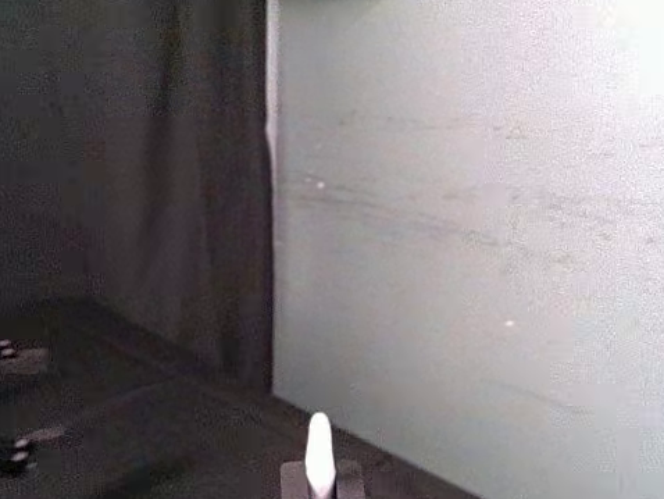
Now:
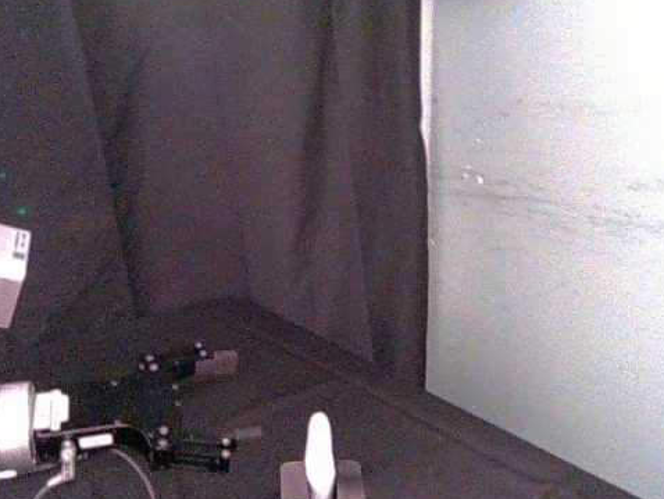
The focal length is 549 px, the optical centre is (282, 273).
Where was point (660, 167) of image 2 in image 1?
[468, 179]
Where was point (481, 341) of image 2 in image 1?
[321, 339]
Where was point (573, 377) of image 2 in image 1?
[400, 371]
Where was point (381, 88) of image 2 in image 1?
[227, 89]
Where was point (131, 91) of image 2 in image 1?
out of view
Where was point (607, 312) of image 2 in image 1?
[428, 310]
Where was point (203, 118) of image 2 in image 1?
[37, 105]
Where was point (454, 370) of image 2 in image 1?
[298, 368]
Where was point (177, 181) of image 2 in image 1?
[6, 170]
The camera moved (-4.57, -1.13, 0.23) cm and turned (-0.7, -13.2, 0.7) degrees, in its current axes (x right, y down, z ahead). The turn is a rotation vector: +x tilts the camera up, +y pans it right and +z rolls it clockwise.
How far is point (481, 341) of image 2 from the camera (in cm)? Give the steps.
Match in image 1: (321, 339)
Lens distortion: small
Without the rotation = (321, 339) rotated by (0.7, 13.2, -0.7) degrees = (453, 334)
Shift in x = 453 - 481 = -28 px
Pixels from centre = 453 - 282 = 171 px
Depth = (focal length * move right - pixels from centre * move ahead) / shift = (549 * (-4.57) - 171 * 0.23) / (-28) = (-2508.93 - 39.33) / (-28) = -2548.26 / (-28) = 91.0 cm
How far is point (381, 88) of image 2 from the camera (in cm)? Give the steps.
Match in image 1: (227, 89)
Lens distortion: small
Without the rotation = (227, 89) rotated by (0.7, 13.2, -0.7) degrees = (352, 81)
Shift in x = 352 - 381 = -29 px
Pixels from centre = 352 - 282 = 70 px
Depth = (focal length * move right - pixels from centre * move ahead) / shift = (549 * (-4.57) - 70 * 0.23) / (-29) = (-2508.93 - 16.1) / (-29) = -2525.03 / (-29) = 87.1 cm
